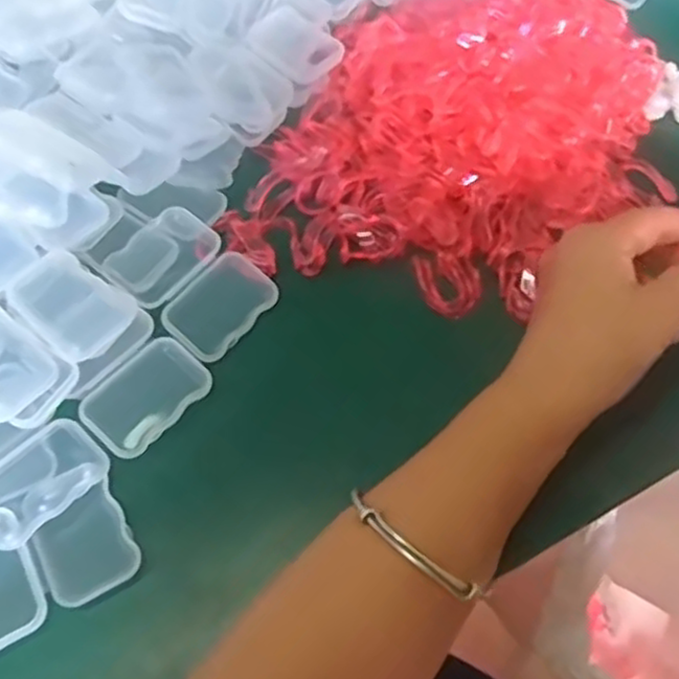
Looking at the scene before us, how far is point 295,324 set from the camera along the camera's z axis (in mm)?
387

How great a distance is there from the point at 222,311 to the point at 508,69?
0.693 ft

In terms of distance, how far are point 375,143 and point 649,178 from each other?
156mm

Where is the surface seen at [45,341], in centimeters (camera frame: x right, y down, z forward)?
(-13.3, 0.1, 34.1)

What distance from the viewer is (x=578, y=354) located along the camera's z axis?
1.002ft

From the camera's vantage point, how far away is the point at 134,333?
1.177 ft

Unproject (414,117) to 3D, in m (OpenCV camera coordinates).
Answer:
(0.042, -0.123, 0.407)

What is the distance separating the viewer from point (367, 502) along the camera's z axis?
0.945 ft

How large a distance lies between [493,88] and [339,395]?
0.636ft

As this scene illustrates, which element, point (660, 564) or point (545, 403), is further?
point (660, 564)

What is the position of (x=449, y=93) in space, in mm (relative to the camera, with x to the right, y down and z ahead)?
(62, -139, 413)

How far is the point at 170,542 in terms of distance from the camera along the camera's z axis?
1.075 feet

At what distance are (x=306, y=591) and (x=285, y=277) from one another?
6.42 inches

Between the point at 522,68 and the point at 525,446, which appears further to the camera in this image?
the point at 522,68

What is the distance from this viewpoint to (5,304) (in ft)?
1.134

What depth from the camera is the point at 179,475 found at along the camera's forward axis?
340 mm

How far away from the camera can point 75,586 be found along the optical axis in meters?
0.314

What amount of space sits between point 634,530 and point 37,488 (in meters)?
0.593

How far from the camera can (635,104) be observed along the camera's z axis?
1.376ft

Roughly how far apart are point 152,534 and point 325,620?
0.289 feet

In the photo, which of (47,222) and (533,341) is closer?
(533,341)

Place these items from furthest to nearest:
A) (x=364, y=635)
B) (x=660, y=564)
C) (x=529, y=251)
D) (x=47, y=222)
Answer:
(x=660, y=564) → (x=529, y=251) → (x=47, y=222) → (x=364, y=635)

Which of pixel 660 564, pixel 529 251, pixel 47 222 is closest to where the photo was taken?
pixel 47 222
